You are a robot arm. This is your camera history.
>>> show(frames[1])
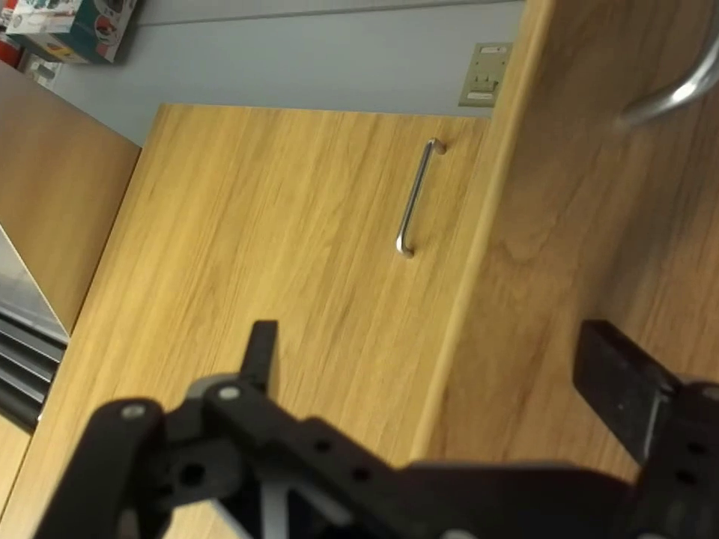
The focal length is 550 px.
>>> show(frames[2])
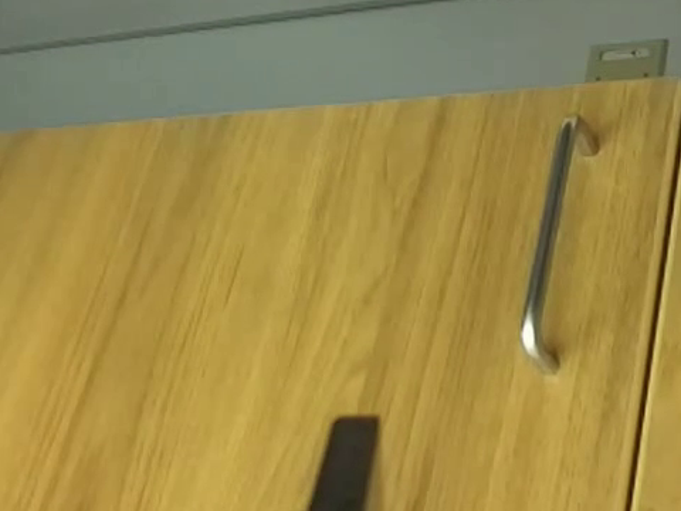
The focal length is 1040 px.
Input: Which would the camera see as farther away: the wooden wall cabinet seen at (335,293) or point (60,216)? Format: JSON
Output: {"result": "point (60,216)"}
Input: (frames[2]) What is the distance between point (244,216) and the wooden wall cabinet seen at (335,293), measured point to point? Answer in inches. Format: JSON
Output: {"result_in": 3.0}
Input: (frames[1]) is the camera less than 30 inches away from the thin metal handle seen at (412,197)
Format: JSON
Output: {"result": true}
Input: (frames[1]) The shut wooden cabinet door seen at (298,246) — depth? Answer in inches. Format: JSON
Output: {"result_in": 22.1}
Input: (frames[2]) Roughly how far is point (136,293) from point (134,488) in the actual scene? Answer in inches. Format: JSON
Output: {"result_in": 4.2}
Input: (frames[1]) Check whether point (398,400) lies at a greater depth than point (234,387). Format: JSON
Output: {"result": true}
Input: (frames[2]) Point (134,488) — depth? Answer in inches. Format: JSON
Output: {"result_in": 18.9}
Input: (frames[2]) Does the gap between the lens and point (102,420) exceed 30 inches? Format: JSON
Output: {"result": false}
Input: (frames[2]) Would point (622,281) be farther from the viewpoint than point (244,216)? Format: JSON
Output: {"result": false}
